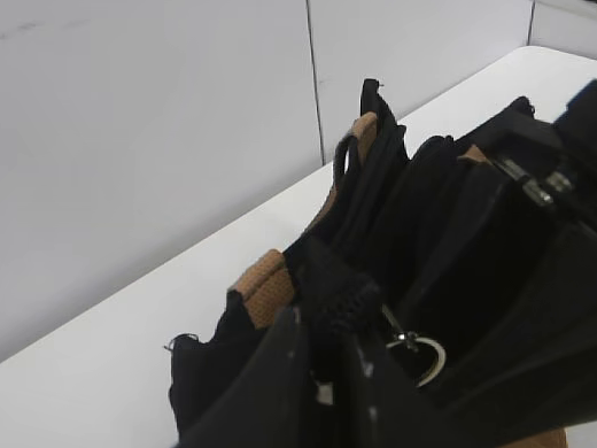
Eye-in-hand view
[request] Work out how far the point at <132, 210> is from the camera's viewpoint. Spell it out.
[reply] forty-eight centimetres
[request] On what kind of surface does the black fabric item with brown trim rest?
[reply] It rests on a plain white surface.
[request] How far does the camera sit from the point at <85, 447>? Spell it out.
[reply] thirty-six centimetres
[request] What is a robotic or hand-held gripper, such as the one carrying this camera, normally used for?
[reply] It is normally used for grasping and moving objects.
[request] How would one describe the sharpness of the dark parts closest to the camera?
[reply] Blurred and out of focus
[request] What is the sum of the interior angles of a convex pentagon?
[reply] The interior angles of a convex pentagon sum to 540 degrees.
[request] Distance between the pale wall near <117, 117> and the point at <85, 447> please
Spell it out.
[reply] twenty-three centimetres
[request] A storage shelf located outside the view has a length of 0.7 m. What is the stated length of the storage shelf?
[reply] 0.7 m
